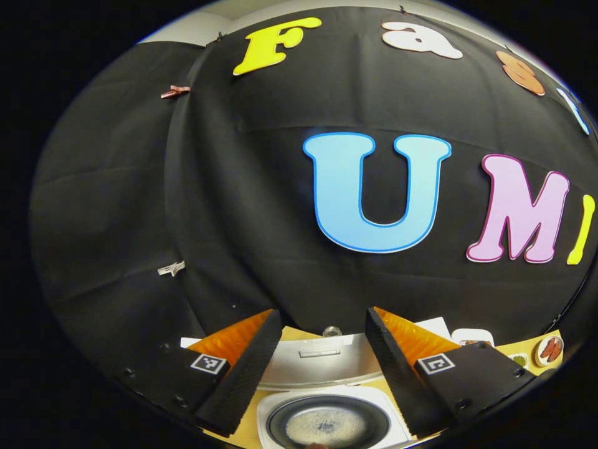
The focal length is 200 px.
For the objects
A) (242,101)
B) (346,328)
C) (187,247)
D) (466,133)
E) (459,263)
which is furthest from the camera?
(187,247)

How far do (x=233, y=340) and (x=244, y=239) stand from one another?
0.450 m

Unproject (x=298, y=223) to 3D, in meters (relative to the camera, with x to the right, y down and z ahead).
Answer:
(-0.003, -0.003, 0.484)

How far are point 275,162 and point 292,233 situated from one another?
0.670 ft

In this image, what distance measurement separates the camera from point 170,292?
0.572 m

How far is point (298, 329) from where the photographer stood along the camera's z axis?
564 millimetres

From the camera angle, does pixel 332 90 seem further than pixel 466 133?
Yes

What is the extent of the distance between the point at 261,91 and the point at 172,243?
60.8cm

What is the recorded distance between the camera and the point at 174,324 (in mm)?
557

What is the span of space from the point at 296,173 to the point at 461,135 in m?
0.404

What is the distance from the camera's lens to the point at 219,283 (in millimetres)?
620

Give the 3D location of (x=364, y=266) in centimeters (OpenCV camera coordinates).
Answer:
(15.5, 11.4, 44.4)

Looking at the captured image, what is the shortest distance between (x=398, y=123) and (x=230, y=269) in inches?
25.44

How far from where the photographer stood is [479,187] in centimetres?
29.2

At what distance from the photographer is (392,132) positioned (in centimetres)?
35.0

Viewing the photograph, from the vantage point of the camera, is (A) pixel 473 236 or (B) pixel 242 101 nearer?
(A) pixel 473 236

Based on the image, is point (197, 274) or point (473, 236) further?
point (197, 274)

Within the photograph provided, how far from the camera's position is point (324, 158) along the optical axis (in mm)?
420

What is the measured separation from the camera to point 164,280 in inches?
21.98

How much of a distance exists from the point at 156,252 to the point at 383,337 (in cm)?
70.0

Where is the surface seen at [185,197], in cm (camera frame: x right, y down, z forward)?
(-36.8, -10.0, 56.6)

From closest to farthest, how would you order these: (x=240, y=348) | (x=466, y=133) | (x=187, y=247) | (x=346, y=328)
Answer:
(x=240, y=348)
(x=466, y=133)
(x=346, y=328)
(x=187, y=247)

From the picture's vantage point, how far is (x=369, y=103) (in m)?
0.345
